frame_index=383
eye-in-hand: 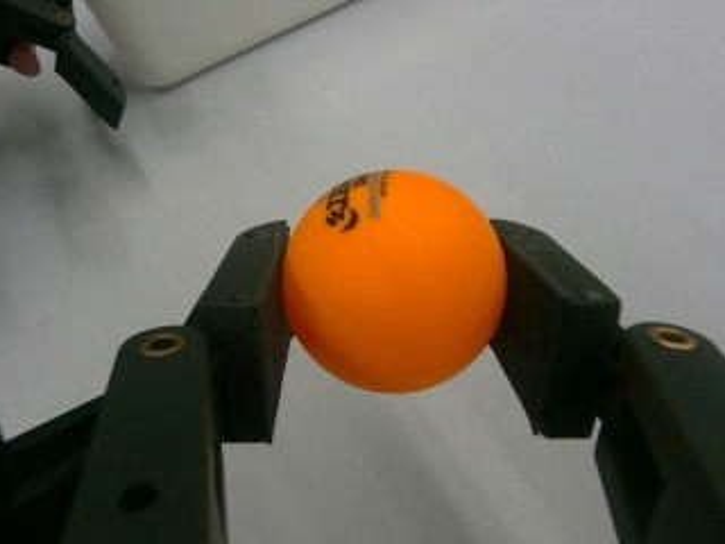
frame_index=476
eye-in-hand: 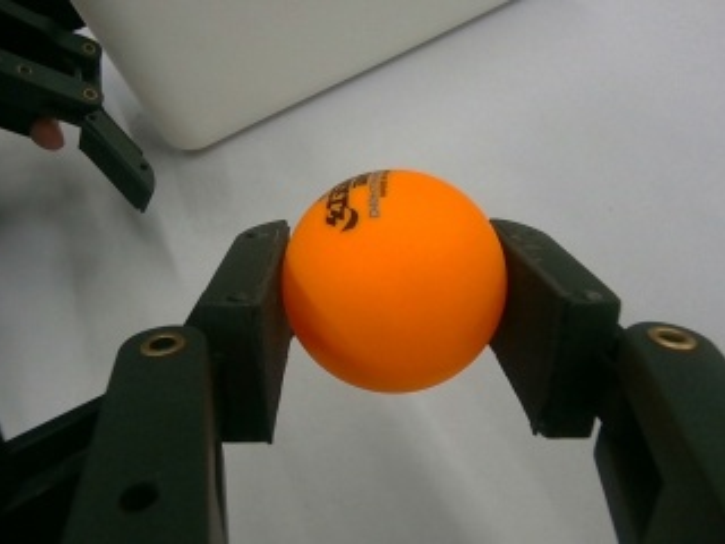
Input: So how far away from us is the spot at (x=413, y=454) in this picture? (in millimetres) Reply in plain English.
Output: Approximately 162 mm.
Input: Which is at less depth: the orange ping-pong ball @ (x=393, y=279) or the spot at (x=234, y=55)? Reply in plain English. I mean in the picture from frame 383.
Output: Should be the orange ping-pong ball @ (x=393, y=279).
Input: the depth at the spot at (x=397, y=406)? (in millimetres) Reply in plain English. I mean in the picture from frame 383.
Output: About 165 mm.
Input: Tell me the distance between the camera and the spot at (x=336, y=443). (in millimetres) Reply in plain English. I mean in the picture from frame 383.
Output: Its depth is about 160 mm.
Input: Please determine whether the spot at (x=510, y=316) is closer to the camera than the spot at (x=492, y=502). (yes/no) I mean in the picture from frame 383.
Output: Yes
